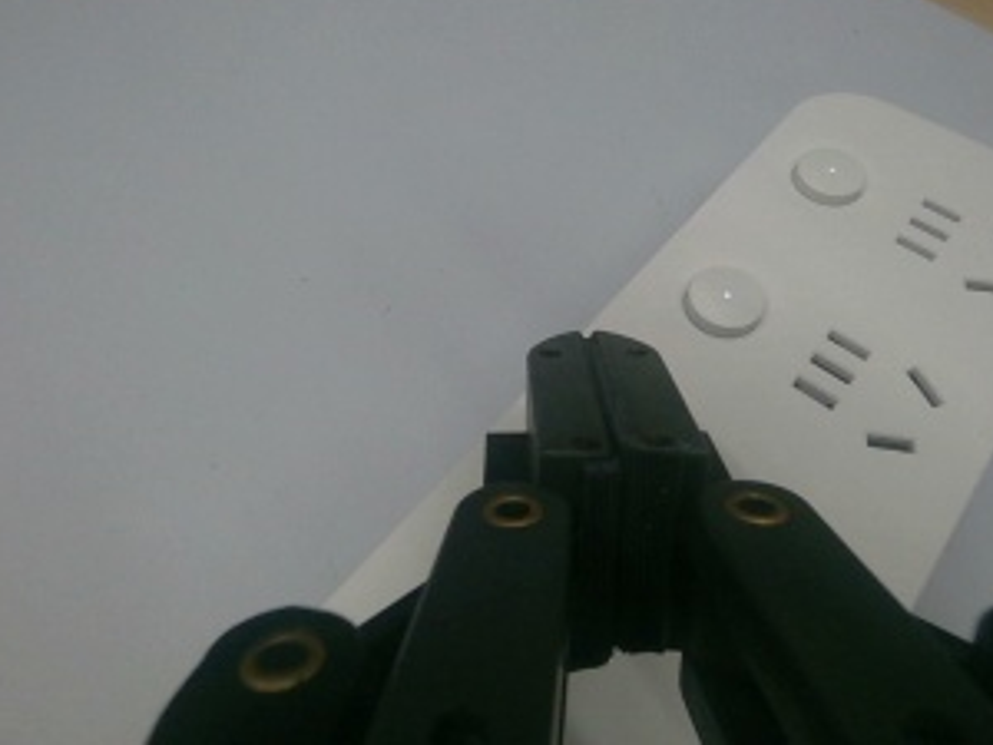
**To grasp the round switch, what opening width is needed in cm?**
The round switch: about 1.4 cm.

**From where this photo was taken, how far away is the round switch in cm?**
The depth is 13.5 cm.

